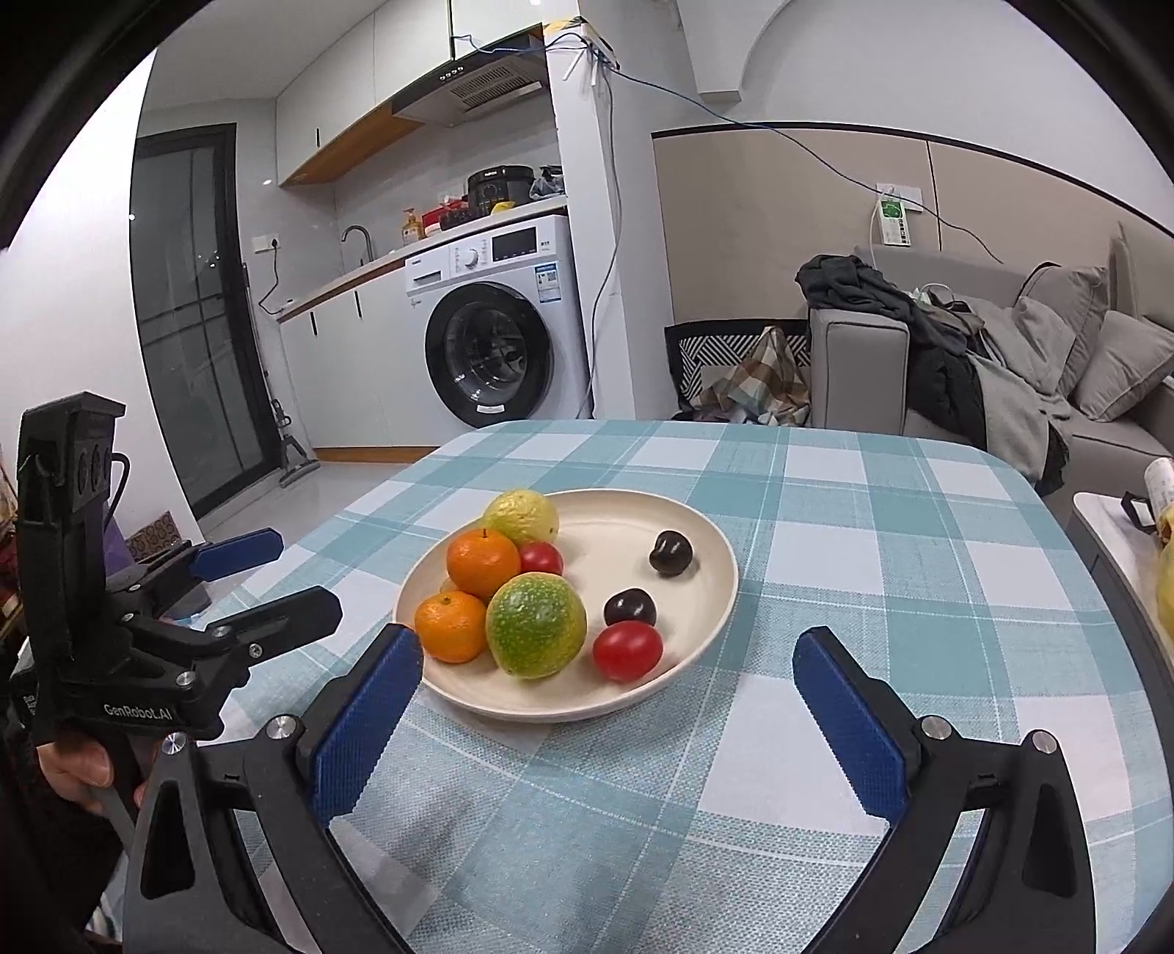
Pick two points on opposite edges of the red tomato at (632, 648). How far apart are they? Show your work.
Actual size ≈ 3.1 cm
Edges: (597, 666), (660, 634)
Size in pixels = √((660 - 597)² + (666 - 634)²) = 71 px
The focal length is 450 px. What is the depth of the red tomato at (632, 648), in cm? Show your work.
Distance = focal length × actual size / size in pixels = 450 × 3.1 / 71 = 19.6 cm
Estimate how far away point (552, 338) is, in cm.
121.6
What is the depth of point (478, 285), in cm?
117.5
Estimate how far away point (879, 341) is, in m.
0.73
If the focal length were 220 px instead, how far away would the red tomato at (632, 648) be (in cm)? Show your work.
Distance = focal length × actual size / size in pixels = 220 × 3.1 / 71 = 9.6 cm
